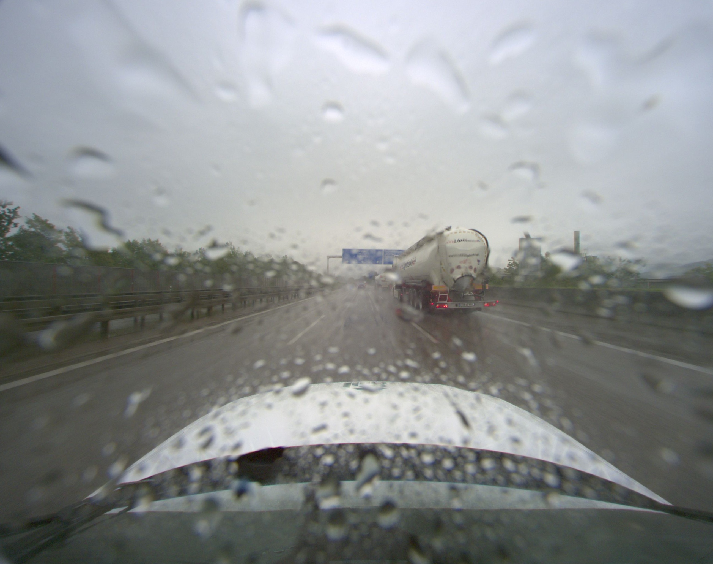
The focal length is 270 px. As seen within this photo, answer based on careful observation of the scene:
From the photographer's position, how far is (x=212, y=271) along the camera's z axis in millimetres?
50013

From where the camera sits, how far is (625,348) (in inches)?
229

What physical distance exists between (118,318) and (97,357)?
11.0 ft

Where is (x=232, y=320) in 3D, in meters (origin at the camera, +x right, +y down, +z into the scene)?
(-5.51, 1.66, 11.37)

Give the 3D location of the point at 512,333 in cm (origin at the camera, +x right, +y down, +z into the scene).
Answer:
(542, 187, 960)

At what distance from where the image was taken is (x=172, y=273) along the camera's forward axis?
39231 millimetres

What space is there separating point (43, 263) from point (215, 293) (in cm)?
2375

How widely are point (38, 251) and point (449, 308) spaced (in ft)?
124

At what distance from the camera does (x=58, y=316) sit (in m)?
8.09

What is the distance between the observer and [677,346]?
235 inches

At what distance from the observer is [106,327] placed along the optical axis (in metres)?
9.42

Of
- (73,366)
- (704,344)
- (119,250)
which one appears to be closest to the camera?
(73,366)

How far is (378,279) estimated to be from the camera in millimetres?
48366

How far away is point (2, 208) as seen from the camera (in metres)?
23.7

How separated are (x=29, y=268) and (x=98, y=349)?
88.5 ft

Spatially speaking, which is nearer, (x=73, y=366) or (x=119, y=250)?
(x=73, y=366)

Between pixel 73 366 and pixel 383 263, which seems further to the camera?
pixel 383 263

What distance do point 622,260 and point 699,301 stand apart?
1201 centimetres

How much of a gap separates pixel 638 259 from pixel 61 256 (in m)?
52.1

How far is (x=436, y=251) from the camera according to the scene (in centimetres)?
1007

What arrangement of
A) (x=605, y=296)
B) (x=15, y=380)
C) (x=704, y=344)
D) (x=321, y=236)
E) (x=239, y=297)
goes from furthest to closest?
1. (x=321, y=236)
2. (x=239, y=297)
3. (x=605, y=296)
4. (x=704, y=344)
5. (x=15, y=380)

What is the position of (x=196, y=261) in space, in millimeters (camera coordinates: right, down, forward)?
(-30700, -3440, 49638)

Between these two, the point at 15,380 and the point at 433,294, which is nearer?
the point at 15,380
